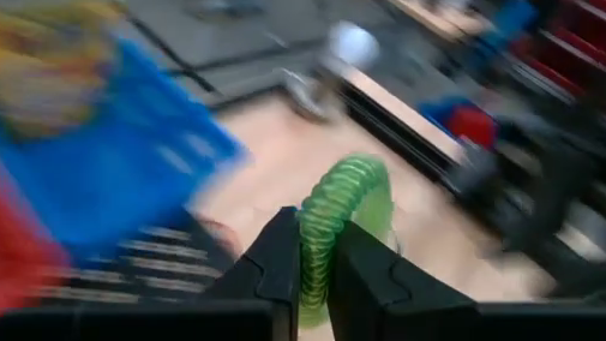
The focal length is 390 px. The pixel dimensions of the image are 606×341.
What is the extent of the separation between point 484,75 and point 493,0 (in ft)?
1.902

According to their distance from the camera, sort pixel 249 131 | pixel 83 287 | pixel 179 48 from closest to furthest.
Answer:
pixel 83 287, pixel 249 131, pixel 179 48

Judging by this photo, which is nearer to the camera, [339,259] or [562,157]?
[339,259]

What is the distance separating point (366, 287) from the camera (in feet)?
0.215

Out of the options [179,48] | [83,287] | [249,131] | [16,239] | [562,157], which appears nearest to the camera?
[16,239]

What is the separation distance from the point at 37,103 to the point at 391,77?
2983 mm

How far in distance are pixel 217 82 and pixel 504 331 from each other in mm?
2209

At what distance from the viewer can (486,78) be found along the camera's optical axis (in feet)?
10.418

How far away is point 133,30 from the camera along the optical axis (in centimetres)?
216.0

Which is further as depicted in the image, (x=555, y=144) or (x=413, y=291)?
(x=555, y=144)

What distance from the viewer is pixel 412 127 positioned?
753mm

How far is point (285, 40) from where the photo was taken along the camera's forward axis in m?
2.832

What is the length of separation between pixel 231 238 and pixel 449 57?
175.6 cm

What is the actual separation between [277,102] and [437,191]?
0.981ft

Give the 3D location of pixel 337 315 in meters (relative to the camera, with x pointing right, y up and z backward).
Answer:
(0.007, -0.031, -0.085)

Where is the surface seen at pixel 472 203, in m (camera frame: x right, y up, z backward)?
(0.268, -0.052, -0.639)

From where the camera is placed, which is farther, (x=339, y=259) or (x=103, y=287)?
(x=103, y=287)

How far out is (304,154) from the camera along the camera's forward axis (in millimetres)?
576

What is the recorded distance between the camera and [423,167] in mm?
670

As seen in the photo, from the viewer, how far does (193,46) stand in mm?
2308

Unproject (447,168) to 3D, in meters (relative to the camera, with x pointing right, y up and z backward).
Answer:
(0.245, 0.003, -0.683)

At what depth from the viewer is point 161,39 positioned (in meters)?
2.211

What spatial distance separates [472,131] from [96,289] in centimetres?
212.4
